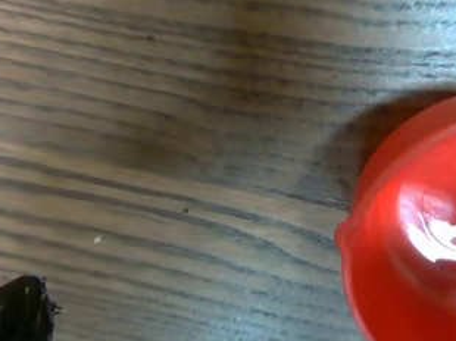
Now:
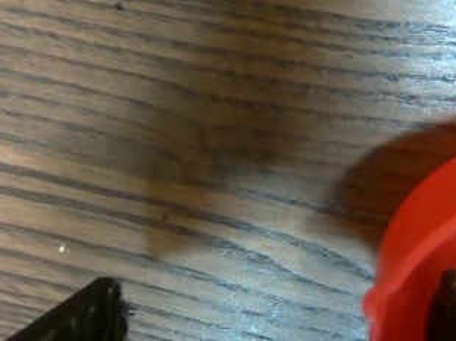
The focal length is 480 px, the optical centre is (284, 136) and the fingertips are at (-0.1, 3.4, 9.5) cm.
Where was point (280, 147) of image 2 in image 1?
[281, 150]
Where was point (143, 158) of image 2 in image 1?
[168, 161]
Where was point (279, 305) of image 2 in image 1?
[282, 285]
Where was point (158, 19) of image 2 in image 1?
[182, 48]
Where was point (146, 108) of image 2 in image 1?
[171, 119]
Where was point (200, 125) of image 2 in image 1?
[215, 133]
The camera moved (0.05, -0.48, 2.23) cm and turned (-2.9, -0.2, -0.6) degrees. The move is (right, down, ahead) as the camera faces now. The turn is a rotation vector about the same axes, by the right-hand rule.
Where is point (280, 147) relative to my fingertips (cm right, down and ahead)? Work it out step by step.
Same point in image 1: (281, 150)
Lens distortion: small
Without the rotation = (281, 150) rotated by (2.9, 0.2, 0.6) degrees = (283, 126)
Parallax in y = 126 - 147 = -21 px
Pixels from centre = 126 - 136 = -10 px
Depth = (focal length · move down - pixels from centre · move ahead) / parallax = (480 · (-0.48) - (-10) · 2.23) / (-21) = (-230.4 - (-22.3)) / (-21) = -208.1 / (-21) = 9.9 cm
Right of the camera = (x - centre x) · depth / focal length = (280 - 284) · 9.9 / 480 = -0.1 cm
Down from the camera = (y - centre y) · depth / focal length = (147 - 136) · 9.9 / 480 = 0.2 cm
Offset = (right, down, depth) - fingertips = (-0.1, 0.2, 9.9) - (-0.1, 3.4, 9.5) = (0.0, -3.2, 0.4) cm
Between the fingers? no
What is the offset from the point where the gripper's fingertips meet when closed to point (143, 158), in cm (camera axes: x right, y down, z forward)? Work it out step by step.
Same point in image 1: (168, 161)
Lens distortion: small
Without the rotation = (168, 161) rotated by (2.9, 0.2, 0.6) degrees = (170, 135)
Parallax in x = 170 - 143 = 27 px
Pixels from centre = 170 - 284 = -114 px
Depth = (focal length · move right - pixels from centre · move ahead) / parallax = (480 · 0.05 - (-114) · 2.23) / 27 = (24 - (-254.22)) / 27 = 278.22 / 27 = 10.3 cm
Right of the camera = (x - centre x) · depth / focal length = (143 - 284) · 10.3 / 480 = -3.0 cm
Down from the camera = (y - centre y) · depth / focal length = (158 - 136) · 10.3 / 480 = 0.5 cm
Offset = (right, down, depth) - fingertips = (-3.0, 0.5, 10.3) - (-0.1, 3.4, 9.5) = (-2.9, -2.9, 0.8) cm
Between the fingers? no
